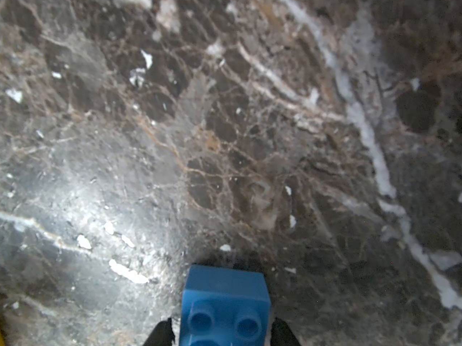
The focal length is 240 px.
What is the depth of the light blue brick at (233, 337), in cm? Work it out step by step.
Real size ≈ 3.0 cm
Edges: (179, 334), (264, 340)
Apparent size = √((264 - 179)² + (340 - 334)²) = 85 px
Depth = focal length × real size / apparent size = 240 × 3.0 / 85 = 8.5 cm
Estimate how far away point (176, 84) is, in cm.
9.1
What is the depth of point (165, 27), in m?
0.088
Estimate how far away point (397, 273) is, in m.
0.102
